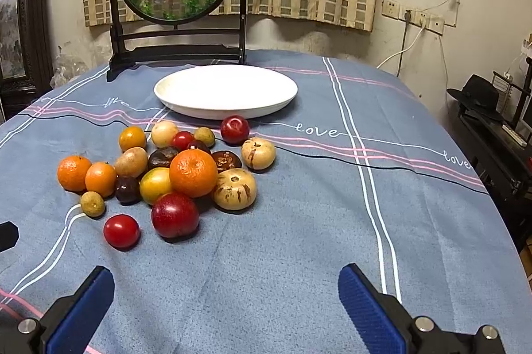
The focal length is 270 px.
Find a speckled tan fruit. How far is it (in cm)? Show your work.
Position in the image: (236, 189)
Endpoints: (234, 168), (234, 210)
Span in the image = 210 - 168 = 42 px
Real span ≈ 4.3 cm
Distance = focal length · real span / span in the image = 270 · 4.3 / 42 = 27.6 cm
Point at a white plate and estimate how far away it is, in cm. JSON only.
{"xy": [209, 91], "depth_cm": 49.9}
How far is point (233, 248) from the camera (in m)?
0.229
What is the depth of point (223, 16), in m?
1.061
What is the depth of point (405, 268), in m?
0.200
